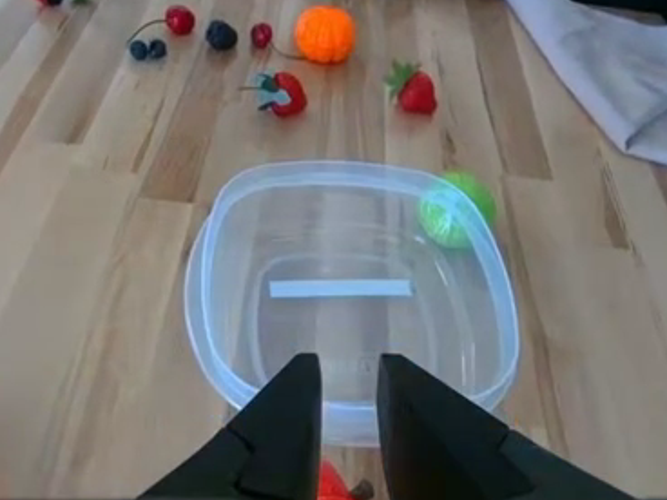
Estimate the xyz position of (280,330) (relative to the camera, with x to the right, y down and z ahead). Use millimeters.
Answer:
(-31, 47, 336)

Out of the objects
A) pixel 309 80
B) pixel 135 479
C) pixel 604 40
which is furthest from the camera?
pixel 604 40

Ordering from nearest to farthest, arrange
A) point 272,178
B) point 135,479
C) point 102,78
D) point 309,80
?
point 135,479
point 272,178
point 102,78
point 309,80

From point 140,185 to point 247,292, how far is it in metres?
0.115

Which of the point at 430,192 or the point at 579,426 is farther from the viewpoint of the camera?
the point at 430,192

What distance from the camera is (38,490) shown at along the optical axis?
26.2 centimetres

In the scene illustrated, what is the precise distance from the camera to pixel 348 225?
15.52 inches

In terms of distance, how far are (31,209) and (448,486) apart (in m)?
0.369

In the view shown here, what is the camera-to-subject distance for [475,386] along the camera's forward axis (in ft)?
1.079

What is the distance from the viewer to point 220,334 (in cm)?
32.9

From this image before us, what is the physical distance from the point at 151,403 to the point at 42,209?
0.159 metres

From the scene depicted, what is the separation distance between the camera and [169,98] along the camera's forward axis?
18.10 inches

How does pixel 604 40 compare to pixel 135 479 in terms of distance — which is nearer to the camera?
pixel 135 479

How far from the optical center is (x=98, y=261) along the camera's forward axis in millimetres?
350

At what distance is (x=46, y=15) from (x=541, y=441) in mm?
518

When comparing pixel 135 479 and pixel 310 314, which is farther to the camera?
pixel 310 314

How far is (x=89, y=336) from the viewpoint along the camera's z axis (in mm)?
317

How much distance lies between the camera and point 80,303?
0.329 metres

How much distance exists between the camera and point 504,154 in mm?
472

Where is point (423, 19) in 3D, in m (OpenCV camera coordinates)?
(0.088, -0.227, 0.596)

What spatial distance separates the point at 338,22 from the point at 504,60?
0.550 ft

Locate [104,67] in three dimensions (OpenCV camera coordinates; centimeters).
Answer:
(-18.6, -14.7, 47.4)

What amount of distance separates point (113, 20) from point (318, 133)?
0.739 ft
